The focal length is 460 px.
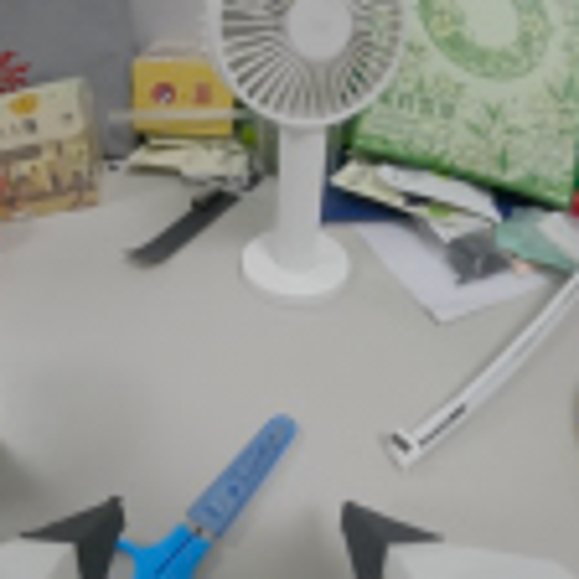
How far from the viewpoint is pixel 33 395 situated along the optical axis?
0.703 feet

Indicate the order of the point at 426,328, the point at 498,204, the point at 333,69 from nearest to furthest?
the point at 333,69, the point at 426,328, the point at 498,204

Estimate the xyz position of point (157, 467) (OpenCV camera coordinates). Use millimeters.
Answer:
(-59, 83, 192)

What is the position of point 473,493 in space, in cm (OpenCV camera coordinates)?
(9.1, 9.5, 18.8)

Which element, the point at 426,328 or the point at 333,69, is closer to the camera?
the point at 333,69

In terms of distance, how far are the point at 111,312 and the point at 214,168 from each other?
174 mm

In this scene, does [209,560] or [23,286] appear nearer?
[209,560]

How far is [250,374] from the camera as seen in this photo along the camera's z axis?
0.237 metres

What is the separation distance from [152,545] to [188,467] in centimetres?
4.2

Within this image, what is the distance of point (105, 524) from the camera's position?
0.345 ft

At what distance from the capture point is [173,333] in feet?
0.839

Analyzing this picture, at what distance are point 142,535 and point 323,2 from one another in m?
0.257

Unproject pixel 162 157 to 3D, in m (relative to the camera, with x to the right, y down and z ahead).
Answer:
(-0.112, -0.121, 0.388)

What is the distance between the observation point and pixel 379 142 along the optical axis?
14.52 inches

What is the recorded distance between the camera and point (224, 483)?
0.598 feet

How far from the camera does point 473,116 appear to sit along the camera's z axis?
1.107ft

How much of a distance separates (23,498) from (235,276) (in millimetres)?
188

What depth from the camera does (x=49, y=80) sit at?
1.065ft

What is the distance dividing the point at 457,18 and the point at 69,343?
388 millimetres

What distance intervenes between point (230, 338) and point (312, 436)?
3.03 inches

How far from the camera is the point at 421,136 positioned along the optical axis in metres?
0.358

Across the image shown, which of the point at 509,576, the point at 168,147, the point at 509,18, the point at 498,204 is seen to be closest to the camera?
the point at 509,576

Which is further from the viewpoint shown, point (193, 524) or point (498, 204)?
point (498, 204)
